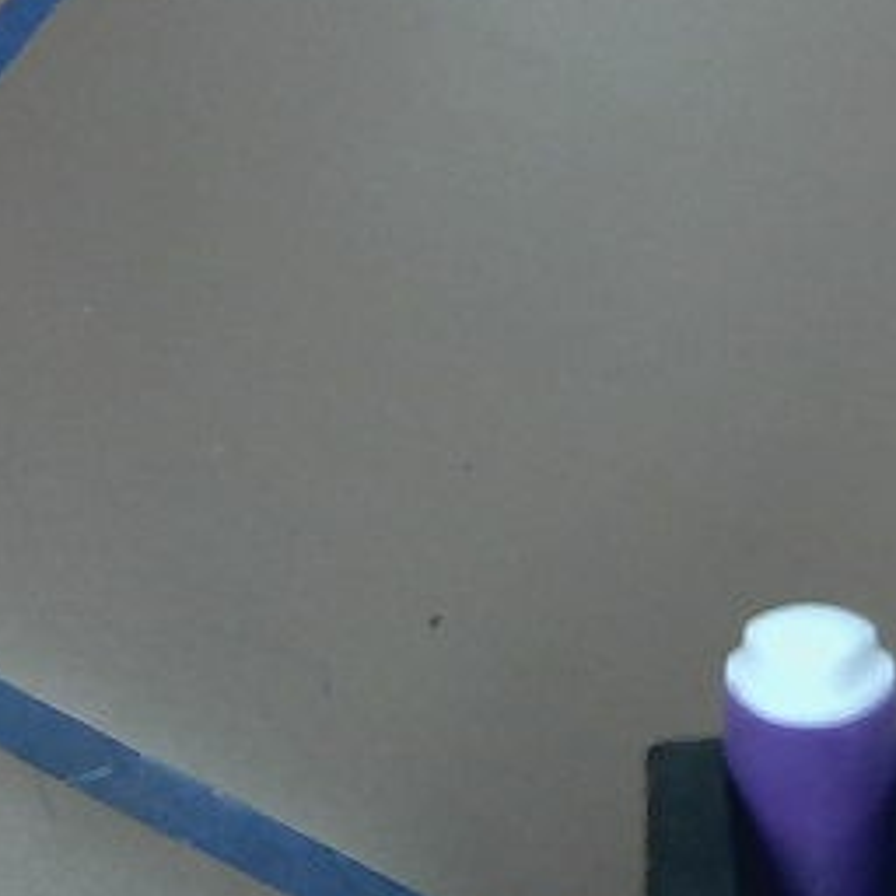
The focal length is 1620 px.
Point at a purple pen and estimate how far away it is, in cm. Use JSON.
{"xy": [817, 747], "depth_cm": 13.6}
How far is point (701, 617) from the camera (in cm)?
30.9
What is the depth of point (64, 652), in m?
0.296
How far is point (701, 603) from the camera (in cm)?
31.1
